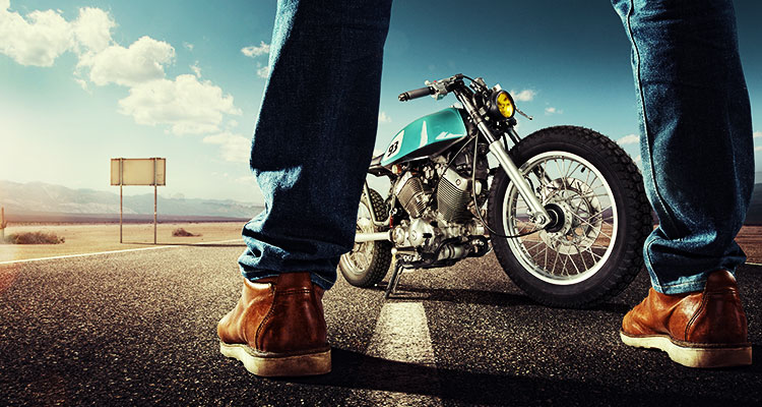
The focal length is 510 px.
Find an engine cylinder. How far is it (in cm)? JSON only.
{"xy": [453, 196], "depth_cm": 211.8}
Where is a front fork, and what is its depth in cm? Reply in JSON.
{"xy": [509, 167], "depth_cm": 193.6}
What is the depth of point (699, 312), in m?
1.143
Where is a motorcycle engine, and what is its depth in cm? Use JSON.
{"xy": [439, 215], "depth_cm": 220.4}
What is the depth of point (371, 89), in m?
1.152
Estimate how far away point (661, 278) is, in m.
1.220
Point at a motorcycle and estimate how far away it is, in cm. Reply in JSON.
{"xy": [504, 206], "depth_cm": 199.2}
